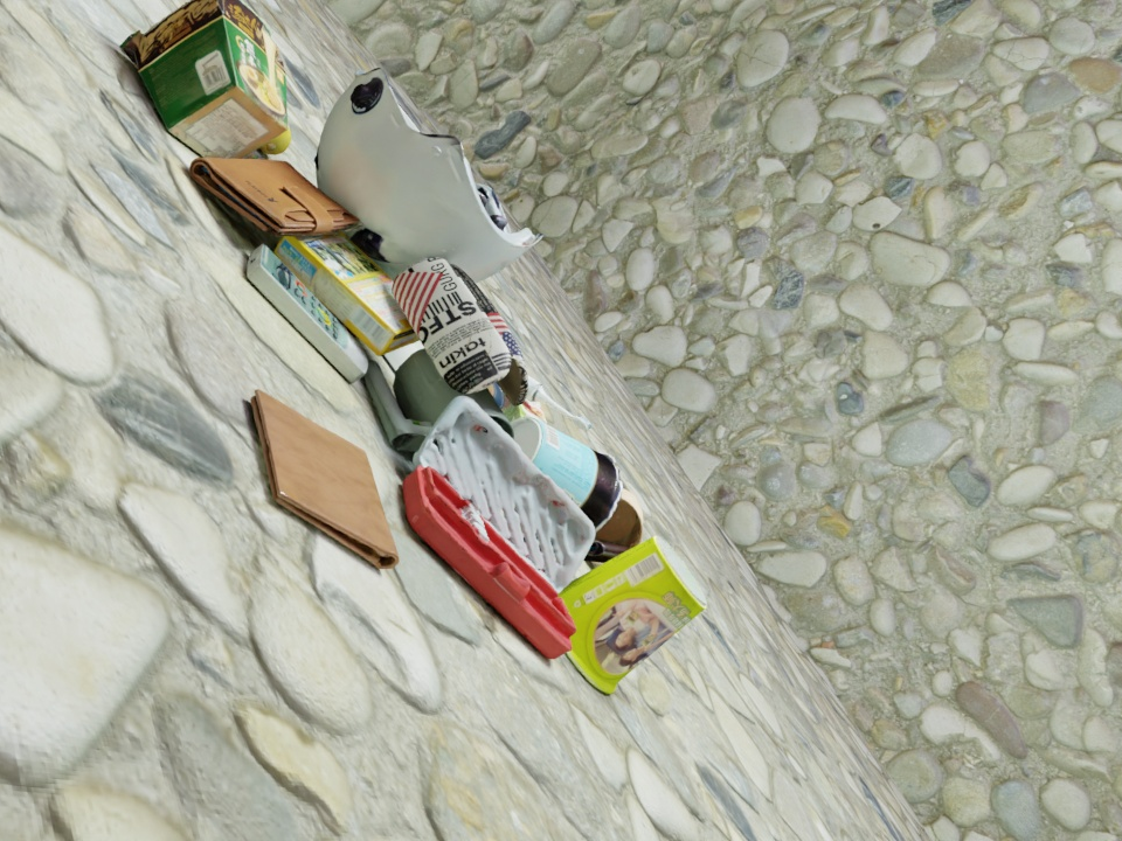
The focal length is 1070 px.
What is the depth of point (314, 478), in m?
0.70
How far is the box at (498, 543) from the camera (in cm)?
90.1
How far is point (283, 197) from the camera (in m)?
0.93
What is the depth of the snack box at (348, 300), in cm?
98.6
